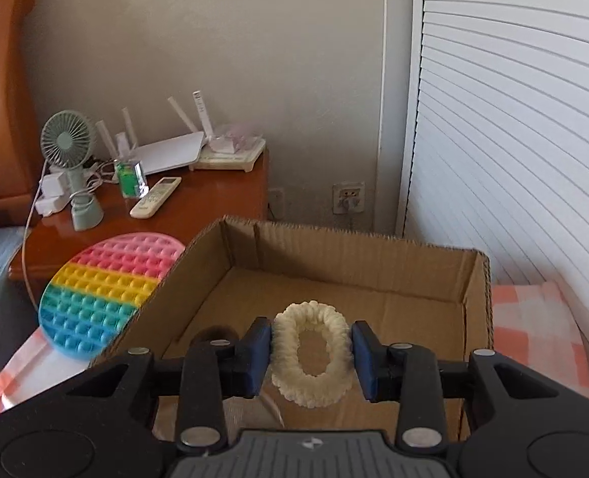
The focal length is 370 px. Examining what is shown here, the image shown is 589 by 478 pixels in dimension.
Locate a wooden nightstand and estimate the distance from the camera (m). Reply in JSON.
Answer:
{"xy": [203, 208], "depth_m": 0.629}

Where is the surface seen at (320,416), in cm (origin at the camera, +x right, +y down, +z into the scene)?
(1.8, 12.8, 25.0)

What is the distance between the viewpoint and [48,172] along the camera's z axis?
68.5 centimetres

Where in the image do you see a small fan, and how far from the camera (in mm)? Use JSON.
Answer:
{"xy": [72, 157], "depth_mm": 557}

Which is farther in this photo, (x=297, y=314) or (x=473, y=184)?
(x=473, y=184)

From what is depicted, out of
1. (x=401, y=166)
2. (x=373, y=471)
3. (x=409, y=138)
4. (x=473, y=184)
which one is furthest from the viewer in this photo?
(x=401, y=166)

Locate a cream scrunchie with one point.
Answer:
[311, 356]

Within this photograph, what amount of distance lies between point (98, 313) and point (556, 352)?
0.453m

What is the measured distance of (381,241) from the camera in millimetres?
321

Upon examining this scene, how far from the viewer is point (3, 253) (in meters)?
0.602

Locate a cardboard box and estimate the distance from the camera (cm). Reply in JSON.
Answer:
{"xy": [355, 268], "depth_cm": 34.7}

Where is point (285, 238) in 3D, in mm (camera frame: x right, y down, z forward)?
(-9, 0, 352)

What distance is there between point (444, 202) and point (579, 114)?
400mm

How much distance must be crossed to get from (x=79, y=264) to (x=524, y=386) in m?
0.474

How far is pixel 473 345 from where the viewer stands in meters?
0.258

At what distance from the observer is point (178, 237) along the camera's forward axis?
1.854ft

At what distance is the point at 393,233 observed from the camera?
1017 millimetres

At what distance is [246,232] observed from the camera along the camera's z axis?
0.360 m

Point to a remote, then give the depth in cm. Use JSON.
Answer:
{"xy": [156, 197], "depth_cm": 63.9}

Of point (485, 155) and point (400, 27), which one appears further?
point (400, 27)

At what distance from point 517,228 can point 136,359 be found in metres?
0.482

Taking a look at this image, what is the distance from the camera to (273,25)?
0.716m
